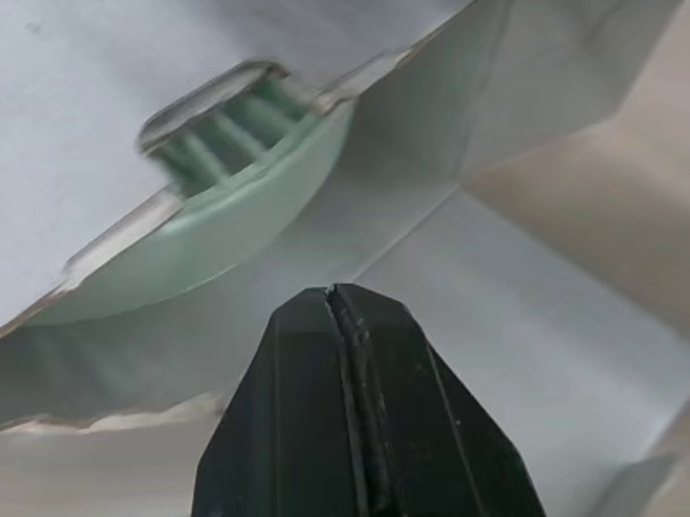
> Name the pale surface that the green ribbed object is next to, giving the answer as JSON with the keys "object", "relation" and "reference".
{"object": "green ribbed object", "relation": "next to", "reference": "whitish flat surface"}
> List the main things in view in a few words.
Black gripper, pale green ribbed object, whitish panels, tan surface
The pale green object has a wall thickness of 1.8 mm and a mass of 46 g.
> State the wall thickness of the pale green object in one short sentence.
The pale green object's wall thickness is 1.8 mm.
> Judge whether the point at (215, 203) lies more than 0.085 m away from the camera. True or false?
True
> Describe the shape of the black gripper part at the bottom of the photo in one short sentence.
It tapers upward to a narrow, blunt tip with angled sides.
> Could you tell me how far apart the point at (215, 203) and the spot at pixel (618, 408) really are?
0.124 m
